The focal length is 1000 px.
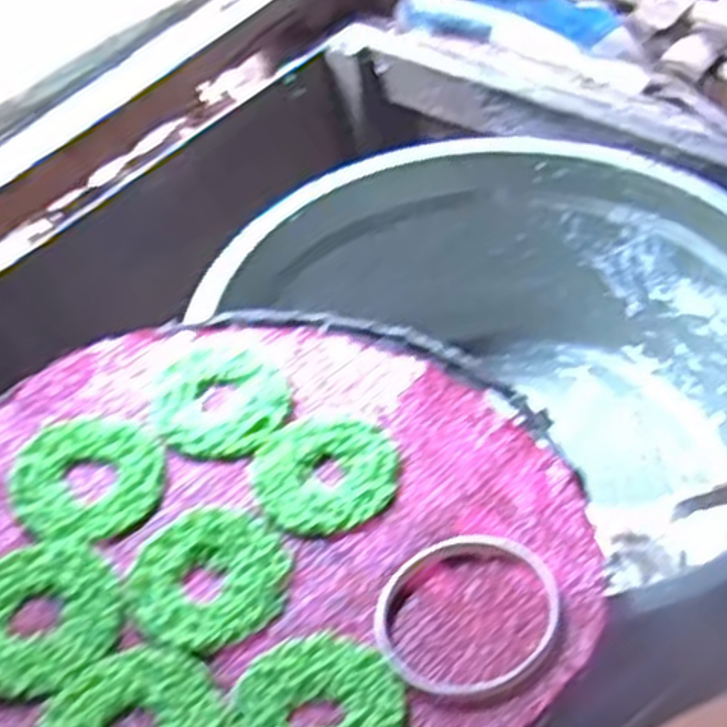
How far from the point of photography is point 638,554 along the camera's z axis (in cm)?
68.5

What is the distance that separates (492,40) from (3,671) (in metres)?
0.75

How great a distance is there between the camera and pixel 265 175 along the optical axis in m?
0.91

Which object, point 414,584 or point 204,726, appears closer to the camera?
point 204,726

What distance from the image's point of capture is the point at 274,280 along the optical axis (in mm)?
731

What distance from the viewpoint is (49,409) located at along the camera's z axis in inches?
24.00

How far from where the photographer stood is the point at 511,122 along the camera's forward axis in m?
0.83

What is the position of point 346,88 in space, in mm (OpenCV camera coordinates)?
(-10, -231, 900)

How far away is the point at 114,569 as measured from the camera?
52.6 centimetres

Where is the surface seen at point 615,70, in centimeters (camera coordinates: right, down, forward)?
(24.0, -27.5, 95.6)

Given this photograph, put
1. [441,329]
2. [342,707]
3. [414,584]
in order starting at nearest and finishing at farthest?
1. [342,707]
2. [414,584]
3. [441,329]

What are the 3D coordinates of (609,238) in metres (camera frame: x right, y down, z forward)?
(0.194, -0.098, 0.784)

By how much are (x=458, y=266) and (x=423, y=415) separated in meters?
0.27

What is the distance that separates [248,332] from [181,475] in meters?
0.11

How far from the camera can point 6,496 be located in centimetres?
56.9

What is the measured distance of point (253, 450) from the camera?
58.1 cm

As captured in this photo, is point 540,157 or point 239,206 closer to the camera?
point 540,157

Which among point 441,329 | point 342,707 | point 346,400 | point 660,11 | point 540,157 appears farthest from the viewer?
point 660,11

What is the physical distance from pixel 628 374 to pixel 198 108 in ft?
1.75

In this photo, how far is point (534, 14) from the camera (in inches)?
38.24

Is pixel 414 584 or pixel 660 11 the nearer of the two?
pixel 414 584

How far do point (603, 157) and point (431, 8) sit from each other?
349 mm

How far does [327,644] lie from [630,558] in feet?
0.95
